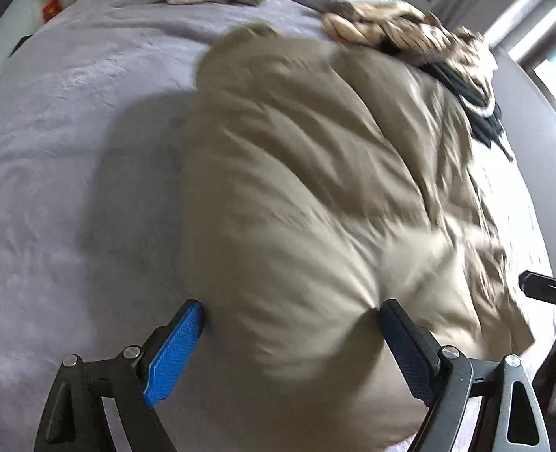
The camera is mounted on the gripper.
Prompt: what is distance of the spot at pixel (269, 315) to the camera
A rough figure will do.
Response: about 0.09 meters

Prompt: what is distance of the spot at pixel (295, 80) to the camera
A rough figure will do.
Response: about 0.12 meters

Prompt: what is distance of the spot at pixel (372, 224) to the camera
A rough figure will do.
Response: about 0.11 meters

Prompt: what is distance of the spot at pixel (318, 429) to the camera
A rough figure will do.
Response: about 0.08 meters

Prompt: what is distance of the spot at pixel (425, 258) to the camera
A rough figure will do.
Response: about 0.11 meters

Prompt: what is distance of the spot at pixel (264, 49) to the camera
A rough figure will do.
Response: about 0.13 meters

